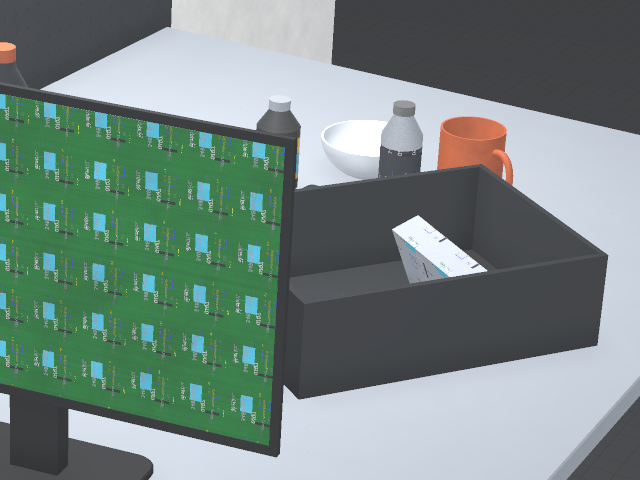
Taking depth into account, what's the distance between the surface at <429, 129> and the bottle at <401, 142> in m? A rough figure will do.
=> About 0.3 meters.
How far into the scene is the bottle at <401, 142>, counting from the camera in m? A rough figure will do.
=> About 3.0 meters.
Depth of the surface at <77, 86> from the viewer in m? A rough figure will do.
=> About 3.4 meters.
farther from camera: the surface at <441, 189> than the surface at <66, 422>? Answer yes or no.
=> Yes.
